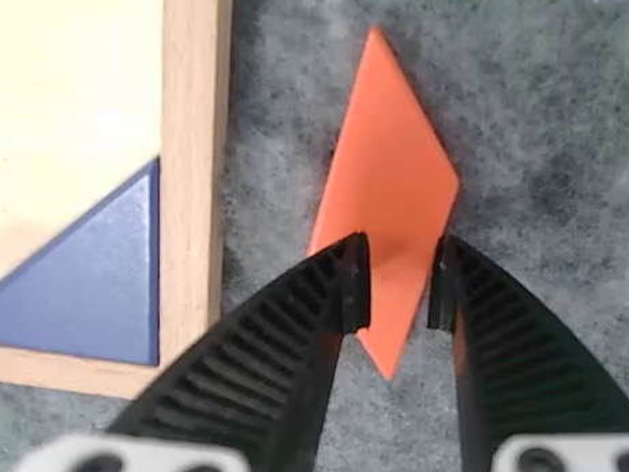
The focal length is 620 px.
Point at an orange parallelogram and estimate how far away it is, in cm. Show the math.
Location: (392, 171)
Edge pixels: (325, 187), (447, 222)
Size in the image = √((447 − 325)² + (222 − 187)²) = 127 px
Real size ≈ 2.6 cm
Distance = focal length × real size / size in the image = 620 × 2.6 / 127 = 12.7 cm
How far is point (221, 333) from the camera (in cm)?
9.6
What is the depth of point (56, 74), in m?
0.13
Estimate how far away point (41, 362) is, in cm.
14.0
